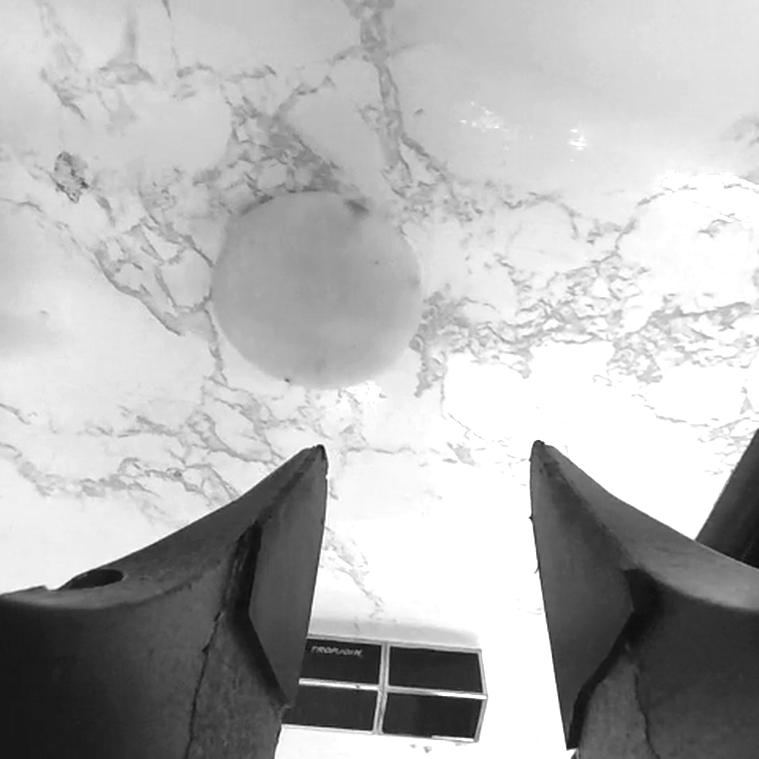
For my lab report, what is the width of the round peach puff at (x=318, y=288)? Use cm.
5.9

